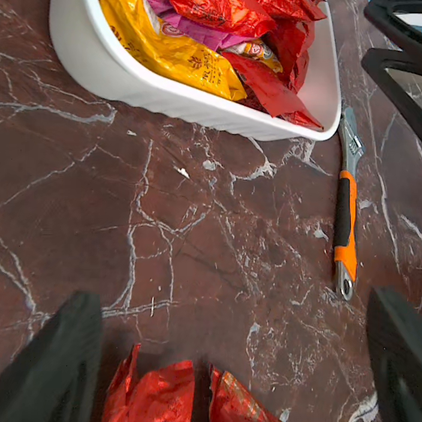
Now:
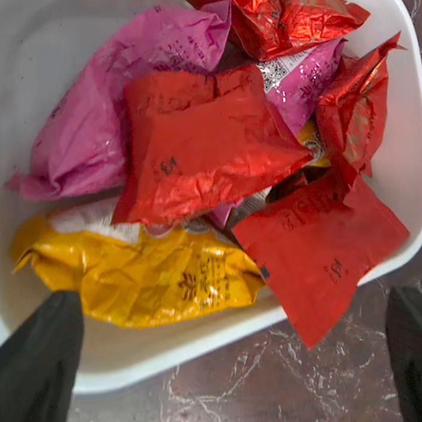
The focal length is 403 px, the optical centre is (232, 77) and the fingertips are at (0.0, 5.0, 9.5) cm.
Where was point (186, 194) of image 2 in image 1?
out of view
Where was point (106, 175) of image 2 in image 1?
out of view
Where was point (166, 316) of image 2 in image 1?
[181, 69]
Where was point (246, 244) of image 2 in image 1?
[231, 61]
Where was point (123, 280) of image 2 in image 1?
[151, 45]
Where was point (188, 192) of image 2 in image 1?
out of view
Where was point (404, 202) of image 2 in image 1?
[320, 115]
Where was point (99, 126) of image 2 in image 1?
out of view
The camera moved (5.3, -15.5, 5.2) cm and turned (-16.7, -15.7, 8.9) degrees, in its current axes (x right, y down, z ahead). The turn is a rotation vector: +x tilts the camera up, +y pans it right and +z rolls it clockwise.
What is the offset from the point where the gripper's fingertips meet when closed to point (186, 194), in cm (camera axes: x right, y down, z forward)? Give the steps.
Same point in image 1: out of view, so can't triangulate
Estimated depth ≈ 15.6 cm
Right of the camera ≈ -1.8 cm
Down from the camera ≈ 4.3 cm
Offset = (right, down, depth) − fingertips = (-1.8, 4.3, 15.6) − (0.0, 5.0, 9.5) = (-1.8, -0.7, 6.1) cm
Would closing now pinch that exact spot? no
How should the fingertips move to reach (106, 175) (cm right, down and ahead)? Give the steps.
Same point in image 1: out of view, so can't triangulate
Estimated depth ≈ 16.1 cm
Right of the camera ≈ -5.1 cm
Down from the camera ≈ 3.7 cm
Offset = (right, down, depth) − fingertips = (-5.1, 3.7, 16.1) − (0.0, 5.0, 9.5) = (-5.1, -1.3, 6.6) cm
Would closing now pinch that exact spot? no
